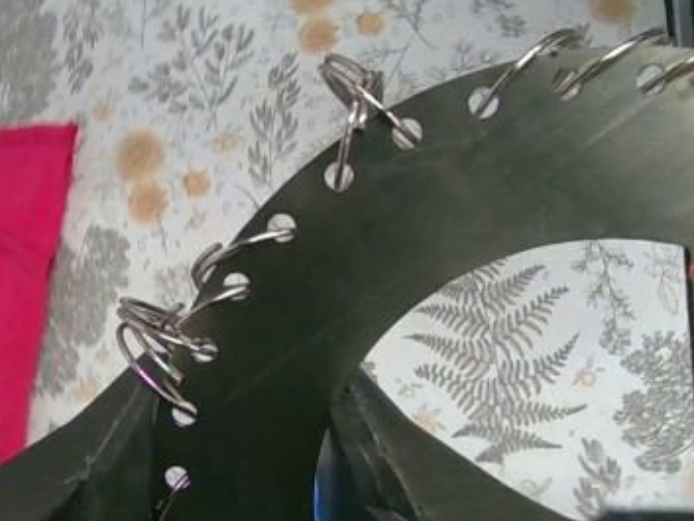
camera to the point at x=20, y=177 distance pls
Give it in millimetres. 556 millimetres.
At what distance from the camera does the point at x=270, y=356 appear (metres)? 0.116 metres.
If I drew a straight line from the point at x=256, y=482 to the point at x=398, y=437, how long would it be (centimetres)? 3.0 centimetres.
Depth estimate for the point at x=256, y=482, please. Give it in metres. 0.119 metres.
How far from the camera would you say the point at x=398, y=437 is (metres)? 0.101 metres.
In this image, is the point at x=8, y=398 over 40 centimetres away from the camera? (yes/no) Yes.
